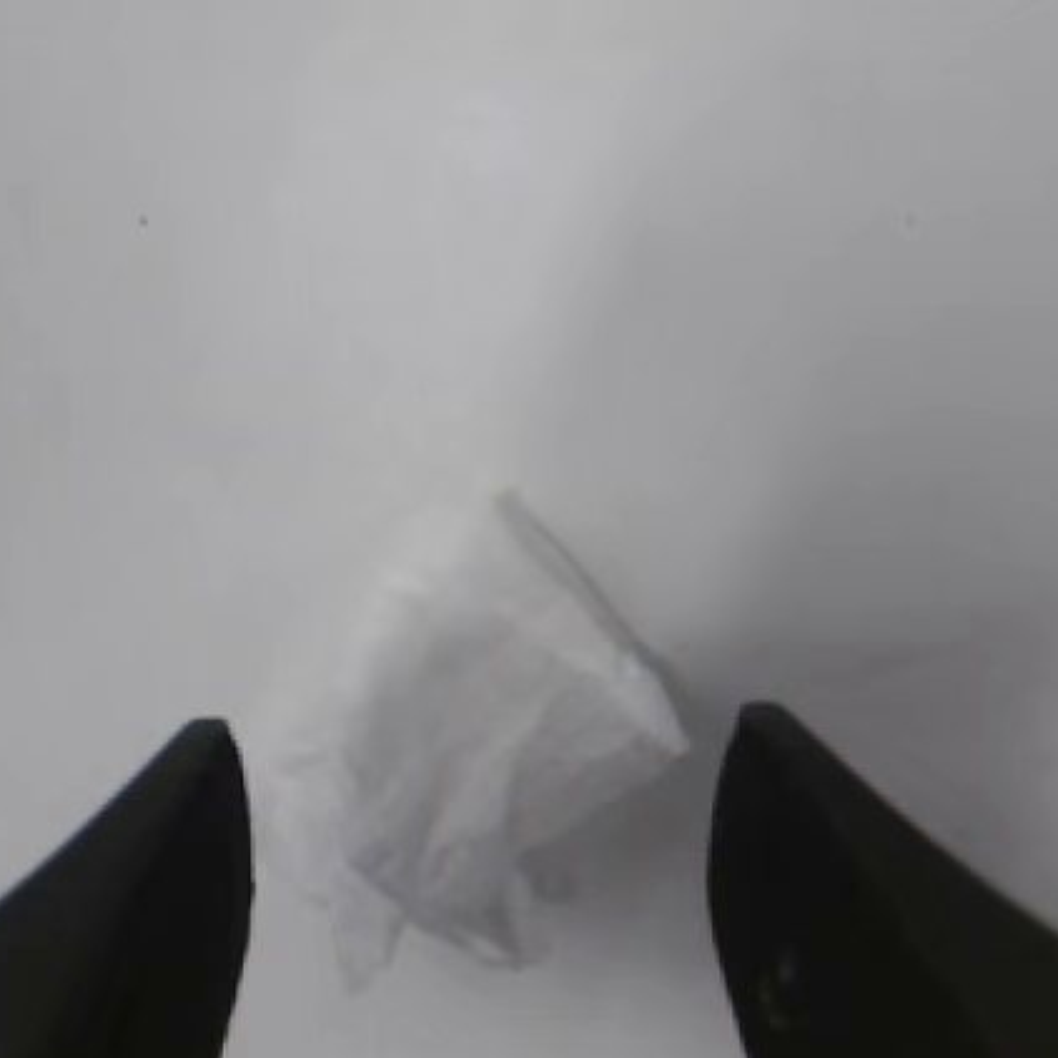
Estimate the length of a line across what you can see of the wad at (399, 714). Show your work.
Actual size: about 4.7 cm
Edge pixels: (314, 647), (557, 837)
Size in the image = sqrt((557 - 314)^2 + (837 - 647)^2) = 308 px
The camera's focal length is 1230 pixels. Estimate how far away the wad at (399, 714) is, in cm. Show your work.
Distance = focal length * actual size / size in the image = 1230 * 4.7 / 308 = 18.8 cm
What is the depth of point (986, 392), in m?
0.162
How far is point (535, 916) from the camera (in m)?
0.192
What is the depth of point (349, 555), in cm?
18.1
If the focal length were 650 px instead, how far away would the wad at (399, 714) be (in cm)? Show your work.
Distance = focal length * actual size / size in the image = 650 * 4.7 / 308 = 9.9 cm
